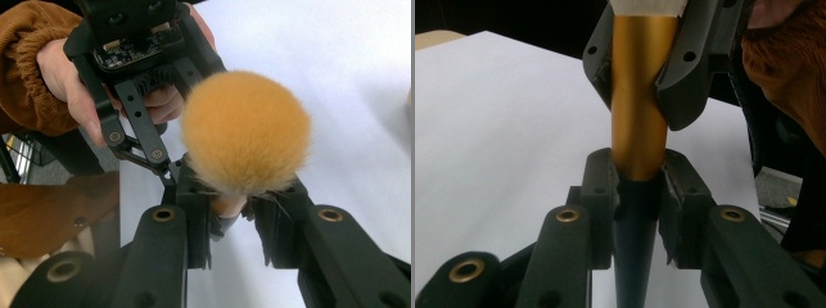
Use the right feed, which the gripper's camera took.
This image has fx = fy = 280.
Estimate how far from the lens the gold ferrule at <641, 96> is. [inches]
approximately 2.9 in
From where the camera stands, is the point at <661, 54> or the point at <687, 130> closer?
the point at <661, 54>
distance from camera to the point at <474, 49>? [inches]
approximately 17.5 in
